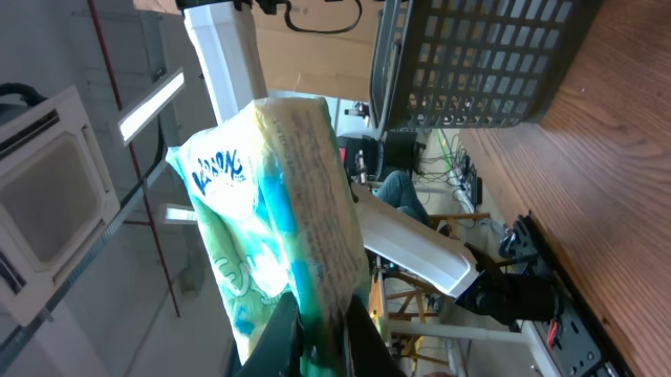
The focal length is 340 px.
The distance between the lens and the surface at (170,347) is 387.2 cm.
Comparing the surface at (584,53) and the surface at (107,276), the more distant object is the surface at (107,276).
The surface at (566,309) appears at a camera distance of 44.8 cm.
